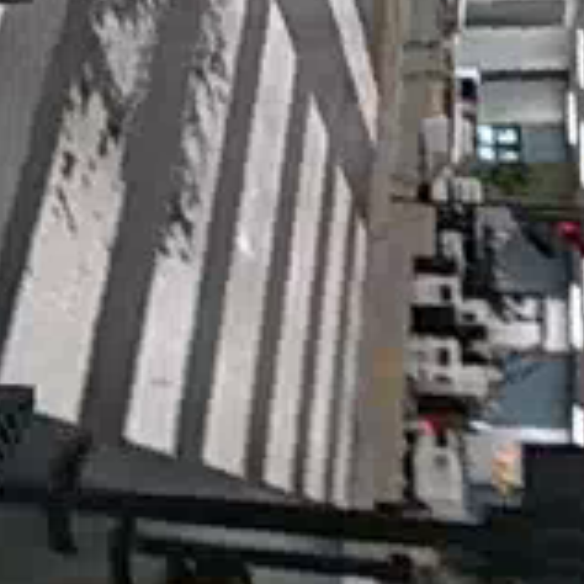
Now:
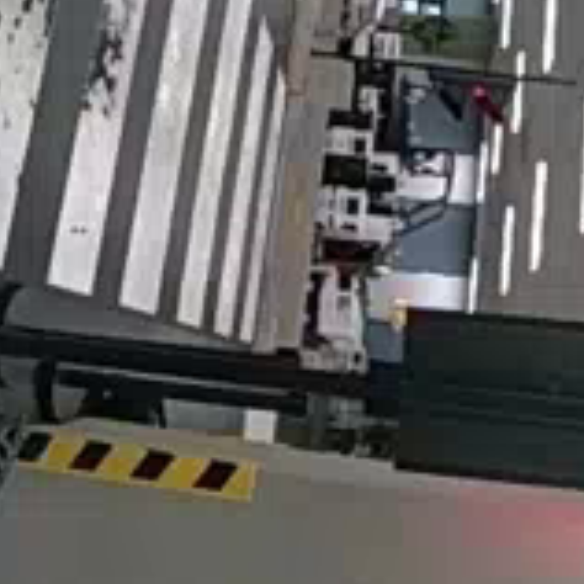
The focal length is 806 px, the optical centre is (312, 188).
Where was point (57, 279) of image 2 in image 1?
[134, 434]
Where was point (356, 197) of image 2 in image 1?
[447, 347]
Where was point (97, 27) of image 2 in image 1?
[174, 171]
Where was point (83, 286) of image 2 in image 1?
[163, 442]
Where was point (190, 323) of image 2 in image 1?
[279, 486]
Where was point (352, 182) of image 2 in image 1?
[442, 331]
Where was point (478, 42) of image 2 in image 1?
[559, 187]
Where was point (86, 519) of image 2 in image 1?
out of view
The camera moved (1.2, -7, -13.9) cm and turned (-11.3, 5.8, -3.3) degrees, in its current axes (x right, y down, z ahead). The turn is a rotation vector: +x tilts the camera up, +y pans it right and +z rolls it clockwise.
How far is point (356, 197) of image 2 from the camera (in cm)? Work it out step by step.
Same point in image 1: (447, 347)
Lens distortion: small
With the camera's turn undone = (447, 347) rotated by (11.3, -5.8, 3.3) degrees = (358, 190)
Disparity in y = 190 - 197 = -7 px, too small to triangulate
Depth by eye ~ 982.0 cm
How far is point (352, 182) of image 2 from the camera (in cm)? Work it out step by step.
Same point in image 1: (442, 331)
Lens distortion: small
With the camera's turn undone = (442, 331) rotated by (11.3, -5.8, 3.3) degrees = (354, 175)
Disparity in y = 175 - 182 = -7 px, too small to triangulate
Depth by eye ~ 977.5 cm
